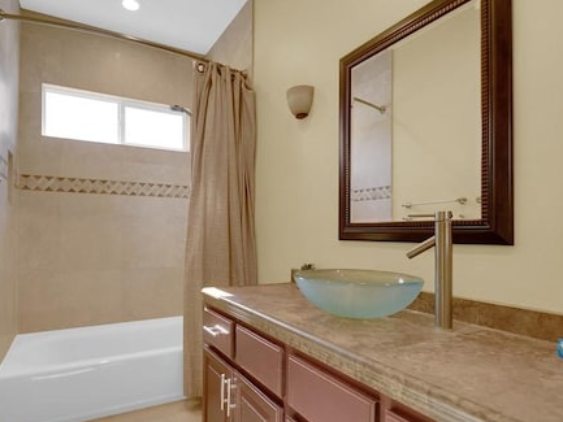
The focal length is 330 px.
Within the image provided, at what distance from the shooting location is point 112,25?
8.53ft

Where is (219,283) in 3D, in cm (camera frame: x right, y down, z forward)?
(-40, 46, 200)

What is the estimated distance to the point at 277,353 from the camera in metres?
0.95

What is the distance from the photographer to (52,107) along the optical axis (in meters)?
2.50

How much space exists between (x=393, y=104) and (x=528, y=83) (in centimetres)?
46

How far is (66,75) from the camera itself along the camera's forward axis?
2497 millimetres

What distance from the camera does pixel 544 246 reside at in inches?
36.2

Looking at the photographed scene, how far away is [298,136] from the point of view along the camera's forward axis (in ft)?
6.10

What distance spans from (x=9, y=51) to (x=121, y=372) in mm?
2181

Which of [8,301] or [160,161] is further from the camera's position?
[160,161]

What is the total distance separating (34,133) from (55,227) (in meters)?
0.74

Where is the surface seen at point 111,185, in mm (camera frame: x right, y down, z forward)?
(-1444, -215, 2633)

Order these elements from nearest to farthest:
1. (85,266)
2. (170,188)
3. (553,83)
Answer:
(553,83) → (85,266) → (170,188)

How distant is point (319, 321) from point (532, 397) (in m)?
0.50

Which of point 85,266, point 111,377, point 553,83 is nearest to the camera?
point 553,83

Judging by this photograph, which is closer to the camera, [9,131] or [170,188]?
[9,131]

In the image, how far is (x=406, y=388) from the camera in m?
0.59

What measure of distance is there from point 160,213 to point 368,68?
2097mm

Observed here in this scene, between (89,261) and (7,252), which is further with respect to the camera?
(89,261)

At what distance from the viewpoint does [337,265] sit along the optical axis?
1570mm

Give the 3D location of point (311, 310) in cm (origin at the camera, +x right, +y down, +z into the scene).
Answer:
(9, 34, 108)

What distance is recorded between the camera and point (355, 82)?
5.00ft

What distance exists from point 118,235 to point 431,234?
2.39 meters
